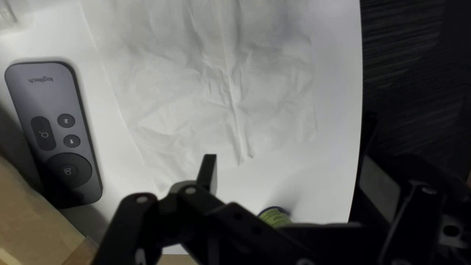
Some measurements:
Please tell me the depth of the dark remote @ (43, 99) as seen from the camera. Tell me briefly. The dark remote @ (43, 99) sits about 8.7 inches away.
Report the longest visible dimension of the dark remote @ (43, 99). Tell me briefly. Probably 5.4 inches.
